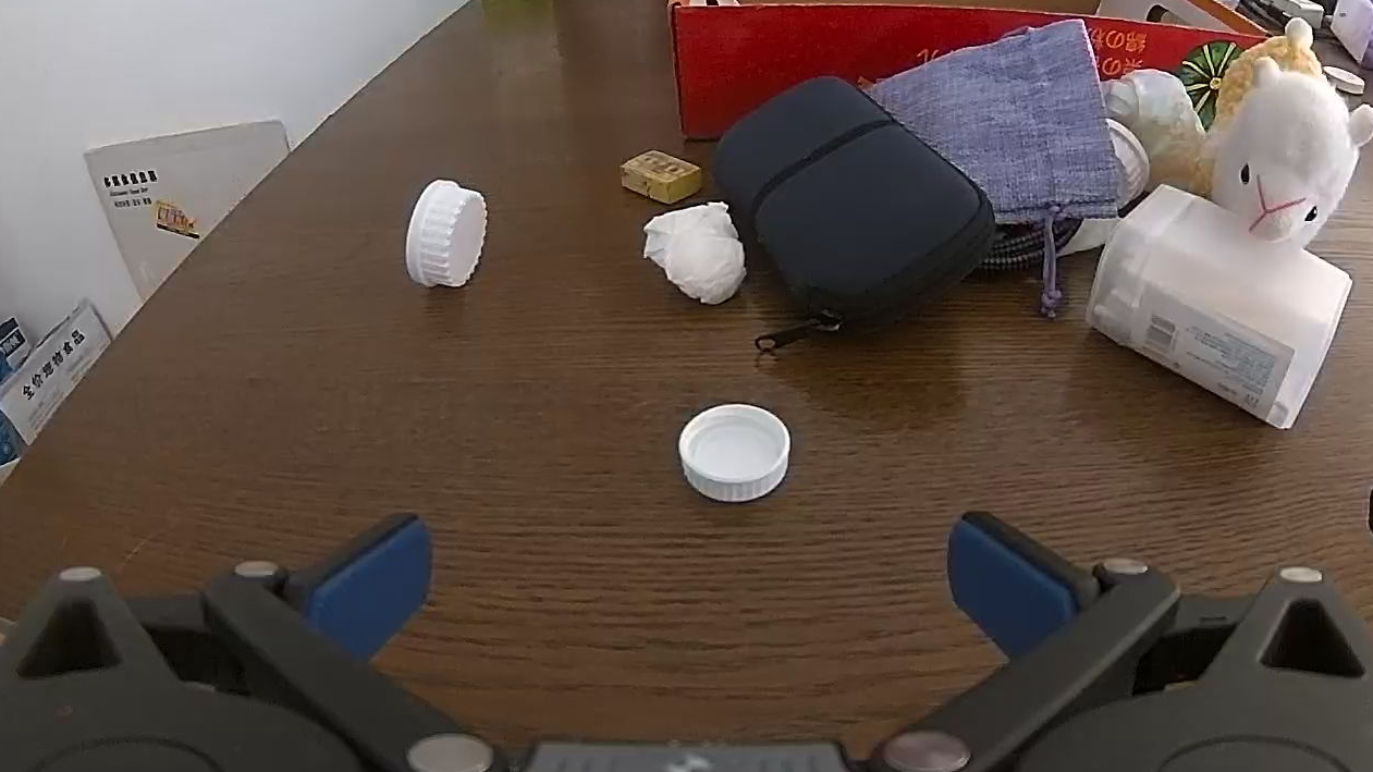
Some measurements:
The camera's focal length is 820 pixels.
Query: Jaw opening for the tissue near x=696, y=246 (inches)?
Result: 1.1 inches
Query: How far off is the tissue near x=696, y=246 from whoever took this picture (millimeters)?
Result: 287 millimeters
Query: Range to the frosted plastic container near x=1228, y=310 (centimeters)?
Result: 21.9 centimeters
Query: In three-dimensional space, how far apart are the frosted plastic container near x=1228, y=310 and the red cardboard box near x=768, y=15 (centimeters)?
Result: 24.0 centimeters
